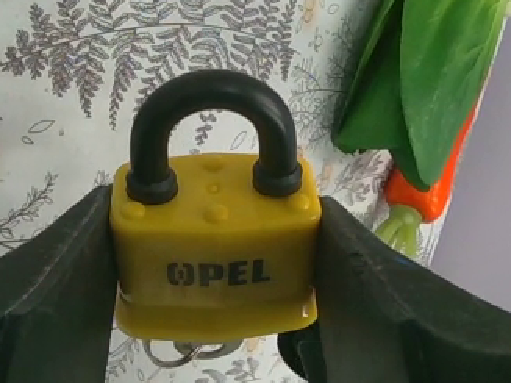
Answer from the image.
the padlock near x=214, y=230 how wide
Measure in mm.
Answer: ~43 mm
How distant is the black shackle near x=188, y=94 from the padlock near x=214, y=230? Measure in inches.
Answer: ~1.1 in
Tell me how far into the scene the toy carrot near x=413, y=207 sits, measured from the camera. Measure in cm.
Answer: ~42.4 cm
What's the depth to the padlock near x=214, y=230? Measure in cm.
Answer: ~12.1 cm
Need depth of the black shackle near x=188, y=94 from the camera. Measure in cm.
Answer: ~11.4 cm
